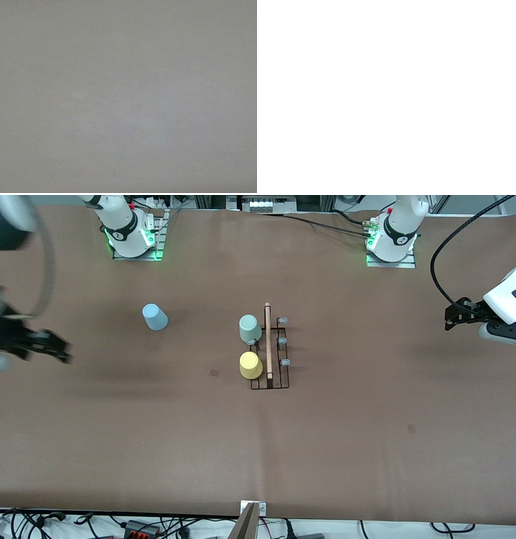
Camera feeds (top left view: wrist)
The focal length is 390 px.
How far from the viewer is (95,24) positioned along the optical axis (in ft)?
1.95

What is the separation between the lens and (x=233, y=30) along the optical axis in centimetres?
57.4

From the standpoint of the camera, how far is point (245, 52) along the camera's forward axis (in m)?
0.57

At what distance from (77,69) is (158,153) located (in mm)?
170

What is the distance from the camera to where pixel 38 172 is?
573 mm

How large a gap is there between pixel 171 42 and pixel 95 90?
0.429ft

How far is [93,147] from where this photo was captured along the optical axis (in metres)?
0.57

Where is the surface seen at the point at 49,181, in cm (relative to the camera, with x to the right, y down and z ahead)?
(-11.7, 12.6, 56.9)

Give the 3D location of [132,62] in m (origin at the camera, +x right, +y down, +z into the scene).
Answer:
(0.007, -0.048, 0.581)

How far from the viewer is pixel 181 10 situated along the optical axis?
58.4 cm

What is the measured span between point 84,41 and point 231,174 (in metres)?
0.29

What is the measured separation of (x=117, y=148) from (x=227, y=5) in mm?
260

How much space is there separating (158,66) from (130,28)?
69 mm

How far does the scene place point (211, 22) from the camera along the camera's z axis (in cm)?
57.8

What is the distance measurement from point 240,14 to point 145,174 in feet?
0.88

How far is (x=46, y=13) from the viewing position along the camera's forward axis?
0.60 m

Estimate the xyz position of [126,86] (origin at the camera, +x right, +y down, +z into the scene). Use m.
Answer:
(-0.003, -0.014, 0.578)

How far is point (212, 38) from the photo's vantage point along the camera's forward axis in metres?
0.57
